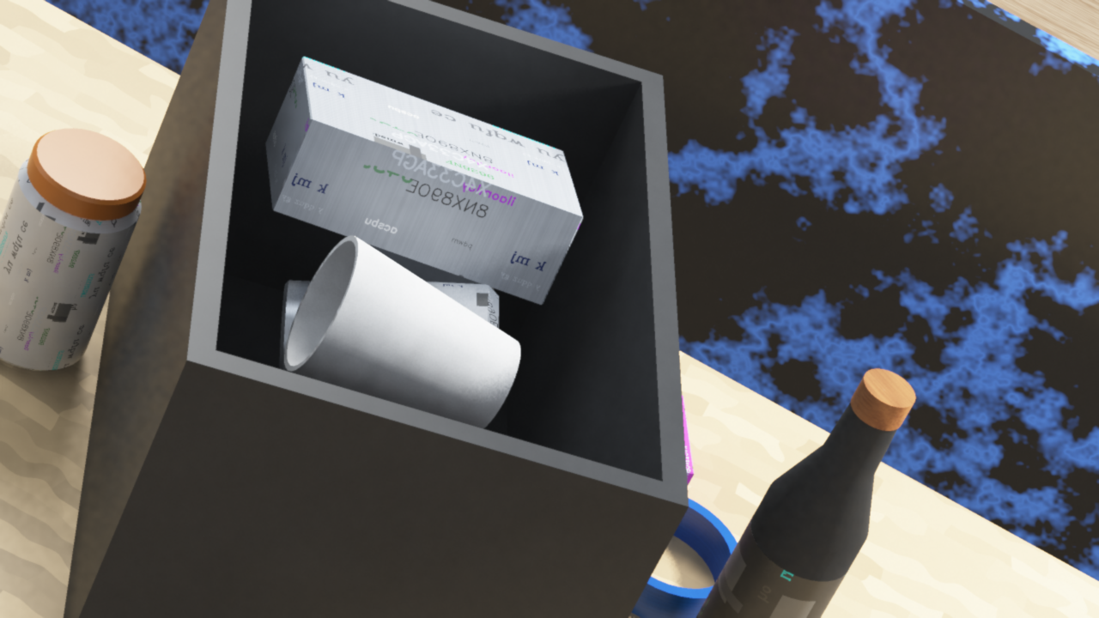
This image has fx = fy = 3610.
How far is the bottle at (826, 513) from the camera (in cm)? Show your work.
True span ≈ 5.8 cm
Edge pixels: (772, 482), (866, 536)
Span in pixels = sqrt((866 - 772)^2 + (536 - 482)^2) = 108 px
Distance = focal length * true span / span in pixels = 3610 * 5.8 / 108 = 193.9 cm
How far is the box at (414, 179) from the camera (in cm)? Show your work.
True span ≈ 18.0 cm
Edge pixels: (272, 127), (574, 237)
Span in pixels = sqrt((574 - 272)^2 + (237 - 127)^2) = 321 px
Distance = focal length * true span / span in pixels = 3610 * 18.0 / 321 = 202.4 cm
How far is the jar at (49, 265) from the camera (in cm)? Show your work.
True span ≈ 13.9 cm
Edge pixels: (11, 364), (102, 134)
Span in pixels = sqrt((102 - 11)^2 + (364 - 134)^2) = 247 px
Distance = focal length * true span / span in pixels = 3610 * 13.9 / 247 = 203.2 cm
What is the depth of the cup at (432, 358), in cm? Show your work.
True span ≈ 12.3 cm
Edge pixels: (304, 294), (506, 395)
Span in pixels = sqrt((506 - 304)^2 + (395 - 294)^2) = 226 px
Distance = focal length * true span / span in pixels = 3610 * 12.3 / 226 = 196.5 cm
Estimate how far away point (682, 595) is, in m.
2.05
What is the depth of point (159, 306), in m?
1.87
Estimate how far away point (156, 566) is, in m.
1.80
